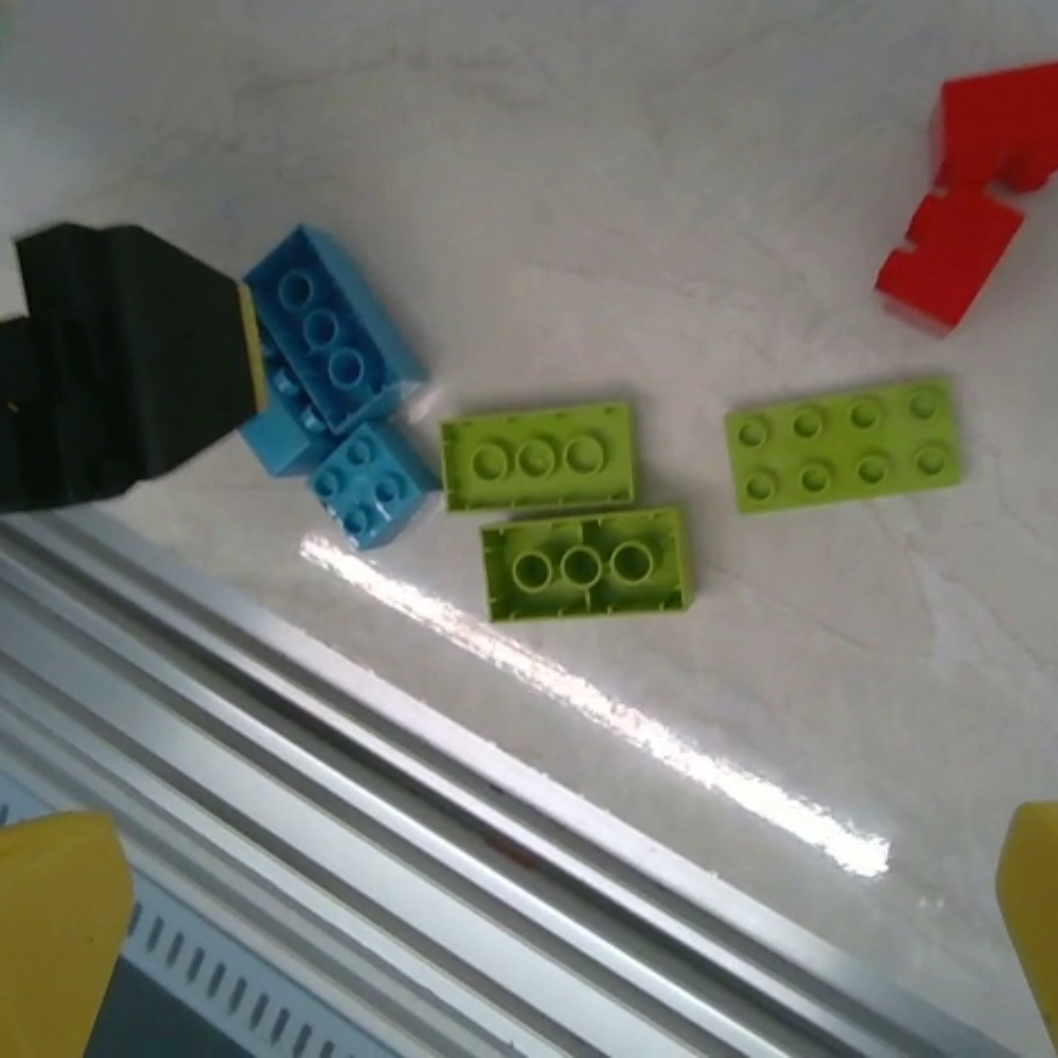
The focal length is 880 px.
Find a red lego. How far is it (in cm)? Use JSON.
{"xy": [1007, 126], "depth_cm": 21.9}
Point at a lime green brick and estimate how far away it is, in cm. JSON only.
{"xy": [873, 442], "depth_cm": 25.5}
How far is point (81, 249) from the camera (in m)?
0.195
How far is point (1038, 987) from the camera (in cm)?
8.7
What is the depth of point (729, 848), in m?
0.288
